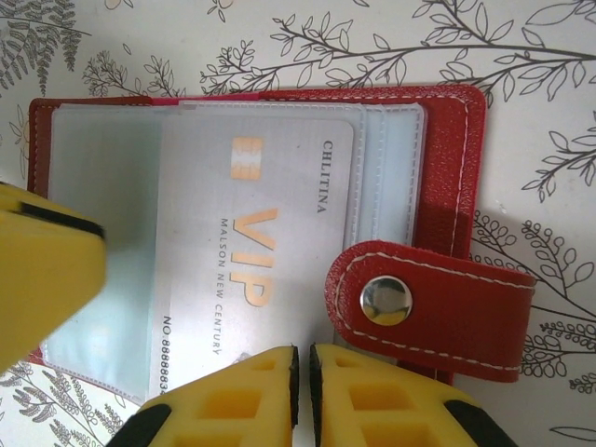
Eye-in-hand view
Quick one: depth of the spot at pixel column 254, row 338?
9.8 cm

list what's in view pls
There's a card holder with a snap strap, a silver VIP card in a clear sleeve, yellow and black gripper parts, and a leaf-patterned surface underneath.

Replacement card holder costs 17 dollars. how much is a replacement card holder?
A replacement card holder costs 17 dollars.

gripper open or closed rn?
The gripper is closed, with its finger tips practically touching.

Which is the closer of the two, the spot at pixel column 167, row 290 or the spot at pixel column 252, row 364?
the spot at pixel column 252, row 364

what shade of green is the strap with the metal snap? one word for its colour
Red

depth from camera for the pale credit card seen at column 251, row 251
9.7 cm

How long would a straight line from the pale credit card seen at column 251, row 251 to the spot at pixel column 254, row 338 be?
2.4 cm

